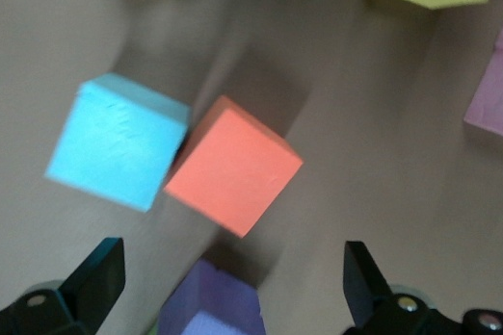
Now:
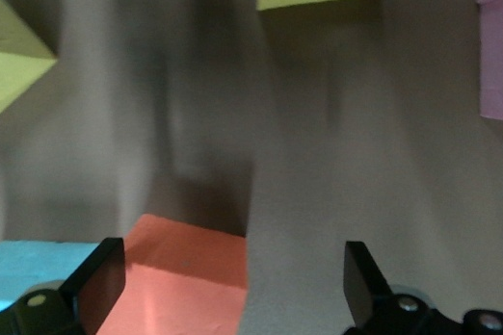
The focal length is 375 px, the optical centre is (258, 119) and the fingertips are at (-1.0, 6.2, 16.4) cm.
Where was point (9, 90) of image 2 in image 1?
out of view
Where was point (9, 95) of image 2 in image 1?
out of view
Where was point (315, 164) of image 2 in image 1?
[348, 109]
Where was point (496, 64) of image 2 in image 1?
[490, 89]
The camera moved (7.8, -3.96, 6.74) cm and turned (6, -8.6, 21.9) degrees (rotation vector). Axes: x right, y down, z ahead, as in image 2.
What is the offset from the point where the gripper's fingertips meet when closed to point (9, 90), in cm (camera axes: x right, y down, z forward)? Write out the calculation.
Match in image 1: out of view, so can't triangulate
Depth by eye: about 18.6 cm
Right of the camera: about -12.5 cm
Down from the camera: about -1.5 cm
Offset = (right, down, depth) - fingertips = (-12.5, -1.5, 18.6) - (-1.0, 6.2, 16.4) = (-11.5, -7.7, 2.2) cm
If I closed now, would that point be between the fingertips? no
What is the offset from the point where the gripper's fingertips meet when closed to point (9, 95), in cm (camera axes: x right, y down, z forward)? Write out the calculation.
Match in image 1: out of view, so can't triangulate
Depth by eye: about 19.1 cm
Right of the camera = (x - centre x) * depth / focal length = (9 - 258) * 19.1 / 375 = -12.7 cm
Down from the camera = (y - centre y) * depth / focal length = (95 - 119) * 19.1 / 375 = -1.2 cm
Offset = (right, down, depth) - fingertips = (-12.7, -1.2, 19.1) - (-1.0, 6.2, 16.4) = (-11.7, -7.4, 2.7) cm
If I closed now, would that point be between the fingertips? no
